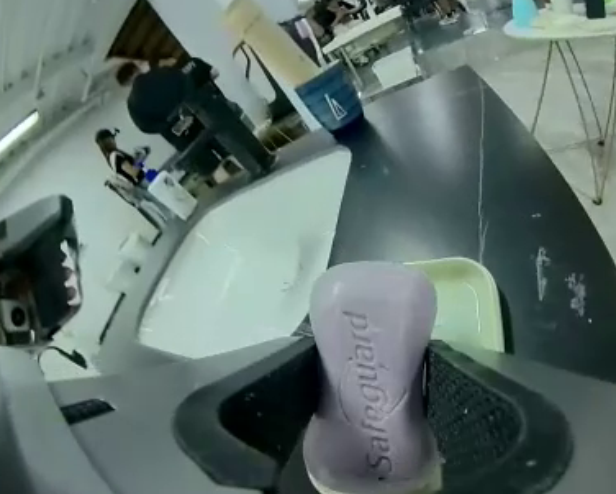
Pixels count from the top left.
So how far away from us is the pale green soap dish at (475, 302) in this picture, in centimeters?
Somewhere near 10.2 cm.
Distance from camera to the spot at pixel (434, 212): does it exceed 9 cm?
Yes
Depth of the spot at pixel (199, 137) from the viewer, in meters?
About 0.384 m from the camera.
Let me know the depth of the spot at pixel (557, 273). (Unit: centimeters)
Its depth is about 8.6 cm.
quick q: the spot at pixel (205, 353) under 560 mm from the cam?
Yes
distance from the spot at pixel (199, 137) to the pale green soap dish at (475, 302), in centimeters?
43.7 cm
